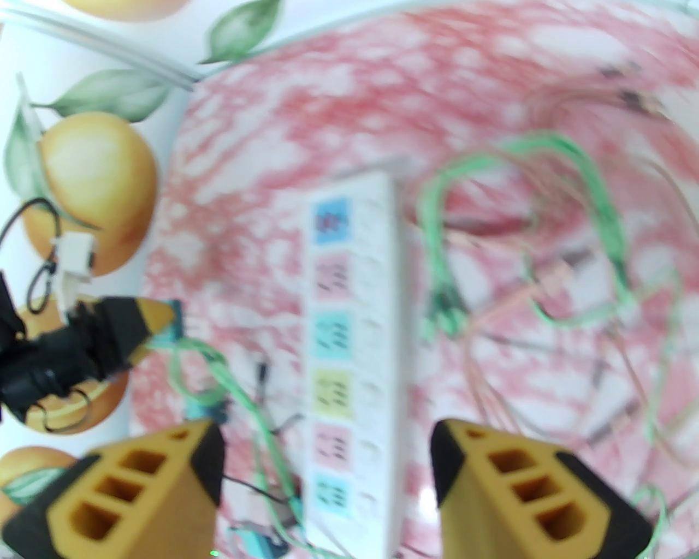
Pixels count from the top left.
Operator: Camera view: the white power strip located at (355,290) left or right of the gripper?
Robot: right
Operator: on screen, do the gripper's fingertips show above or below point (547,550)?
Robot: above
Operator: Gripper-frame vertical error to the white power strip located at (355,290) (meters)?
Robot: down: 0.04m
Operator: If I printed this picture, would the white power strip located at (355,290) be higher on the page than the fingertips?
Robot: yes
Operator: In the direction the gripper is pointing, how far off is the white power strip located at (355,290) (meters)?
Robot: approx. 0.16m
